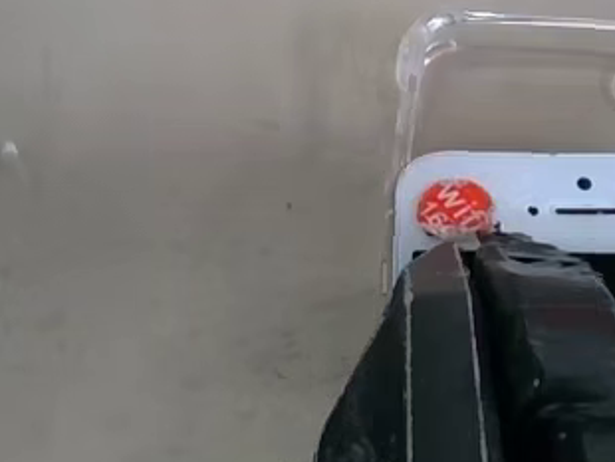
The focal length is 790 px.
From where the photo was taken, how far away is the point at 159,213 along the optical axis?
4.94 inches

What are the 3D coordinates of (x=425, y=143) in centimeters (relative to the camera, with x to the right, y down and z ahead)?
(1.9, -1.4, 12.6)

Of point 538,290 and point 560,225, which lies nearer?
point 538,290

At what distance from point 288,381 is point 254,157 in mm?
37

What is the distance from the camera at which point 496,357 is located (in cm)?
6.9

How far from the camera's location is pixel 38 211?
0.13m

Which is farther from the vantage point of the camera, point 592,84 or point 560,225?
point 592,84

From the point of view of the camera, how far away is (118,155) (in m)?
0.13

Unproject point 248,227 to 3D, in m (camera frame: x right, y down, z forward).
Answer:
(-0.009, -0.001, 0.123)

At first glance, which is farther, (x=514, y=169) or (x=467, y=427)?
(x=514, y=169)

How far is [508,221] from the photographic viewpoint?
107 mm

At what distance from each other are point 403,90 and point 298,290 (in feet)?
0.13

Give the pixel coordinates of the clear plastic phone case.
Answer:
(564, 56)

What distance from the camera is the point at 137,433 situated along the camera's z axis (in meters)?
0.11

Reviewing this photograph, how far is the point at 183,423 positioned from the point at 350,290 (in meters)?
0.03

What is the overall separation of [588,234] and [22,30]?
0.10 metres

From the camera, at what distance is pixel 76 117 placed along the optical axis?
0.13 m

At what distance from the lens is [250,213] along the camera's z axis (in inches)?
4.88
